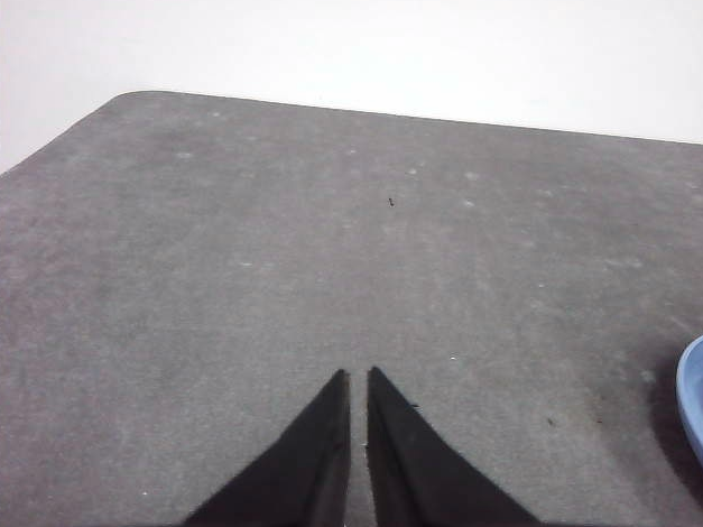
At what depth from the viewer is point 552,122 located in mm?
717

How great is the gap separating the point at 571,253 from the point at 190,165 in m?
0.364

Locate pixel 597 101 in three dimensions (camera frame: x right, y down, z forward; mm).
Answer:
(340, -224, 702)

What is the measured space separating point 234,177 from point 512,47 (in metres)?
0.416

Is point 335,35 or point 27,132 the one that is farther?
point 27,132

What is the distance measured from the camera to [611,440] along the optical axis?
26.7 cm

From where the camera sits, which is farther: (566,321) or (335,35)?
(335,35)

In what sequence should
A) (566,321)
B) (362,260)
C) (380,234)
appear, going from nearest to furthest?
1. (566,321)
2. (362,260)
3. (380,234)

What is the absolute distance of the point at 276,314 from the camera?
12.83 inches

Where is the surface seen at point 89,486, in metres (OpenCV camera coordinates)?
(-0.111, 0.094, 0.218)

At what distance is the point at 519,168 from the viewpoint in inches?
23.19

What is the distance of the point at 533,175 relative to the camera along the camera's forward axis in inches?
22.65

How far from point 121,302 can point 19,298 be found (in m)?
0.059

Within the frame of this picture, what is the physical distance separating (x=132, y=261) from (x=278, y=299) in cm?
11.0

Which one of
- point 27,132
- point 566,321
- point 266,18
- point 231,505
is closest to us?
point 231,505

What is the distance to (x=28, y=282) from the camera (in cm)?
33.0

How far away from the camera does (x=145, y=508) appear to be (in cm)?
21.3

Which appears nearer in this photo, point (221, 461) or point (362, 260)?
point (221, 461)

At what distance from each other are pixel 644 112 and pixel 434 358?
1.992ft

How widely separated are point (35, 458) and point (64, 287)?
131 mm

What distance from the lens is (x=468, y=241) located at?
16.96 inches

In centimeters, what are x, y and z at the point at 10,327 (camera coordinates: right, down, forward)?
(-19.3, 3.7, 29.3)

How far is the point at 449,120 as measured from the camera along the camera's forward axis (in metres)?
0.716
